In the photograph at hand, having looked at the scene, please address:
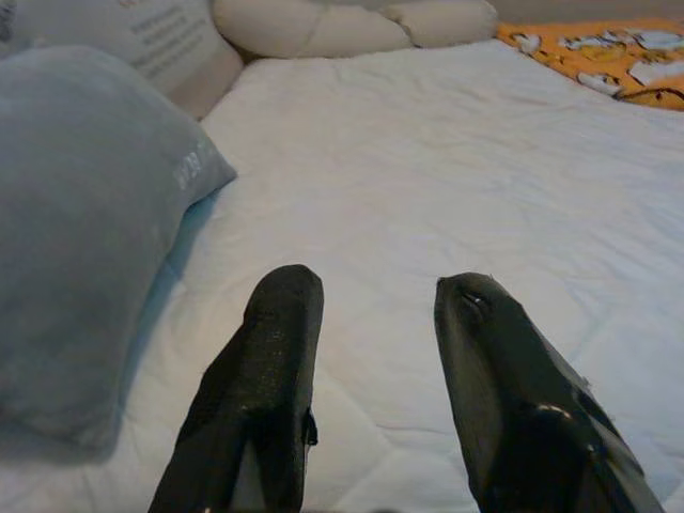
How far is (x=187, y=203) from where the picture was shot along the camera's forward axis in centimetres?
45.8

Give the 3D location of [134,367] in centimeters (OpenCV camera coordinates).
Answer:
(-16.9, 8.7, 34.7)

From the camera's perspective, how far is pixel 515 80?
871 millimetres

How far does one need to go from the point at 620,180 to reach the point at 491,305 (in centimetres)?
55.8

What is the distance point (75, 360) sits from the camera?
0.955 feet

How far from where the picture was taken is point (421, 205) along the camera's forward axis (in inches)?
20.20

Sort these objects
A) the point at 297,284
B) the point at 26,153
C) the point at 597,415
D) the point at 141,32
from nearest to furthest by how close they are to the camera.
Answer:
the point at 597,415
the point at 297,284
the point at 26,153
the point at 141,32

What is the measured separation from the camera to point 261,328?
0.073m

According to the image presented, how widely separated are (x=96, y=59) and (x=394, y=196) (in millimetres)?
348

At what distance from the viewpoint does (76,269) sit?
30.2 centimetres

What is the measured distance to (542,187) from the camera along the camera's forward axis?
532 mm

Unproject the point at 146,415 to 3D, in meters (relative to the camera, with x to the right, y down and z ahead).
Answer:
(-0.146, 0.115, 0.318)

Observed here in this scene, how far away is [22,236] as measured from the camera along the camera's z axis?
0.283 metres

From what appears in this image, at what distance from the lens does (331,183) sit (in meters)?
0.572

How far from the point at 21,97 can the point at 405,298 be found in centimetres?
34.8

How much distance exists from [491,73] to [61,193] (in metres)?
0.860

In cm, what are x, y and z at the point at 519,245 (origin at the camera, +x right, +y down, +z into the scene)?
(17.5, -1.2, 44.1)

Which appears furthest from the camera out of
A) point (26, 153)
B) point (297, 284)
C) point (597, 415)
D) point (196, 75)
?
point (196, 75)

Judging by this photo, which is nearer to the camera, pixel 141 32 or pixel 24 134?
pixel 24 134

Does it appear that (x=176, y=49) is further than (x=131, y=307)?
Yes

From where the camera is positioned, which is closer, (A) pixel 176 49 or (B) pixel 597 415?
(B) pixel 597 415

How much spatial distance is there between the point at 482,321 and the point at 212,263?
1.326 feet

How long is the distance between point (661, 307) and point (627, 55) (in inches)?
31.51
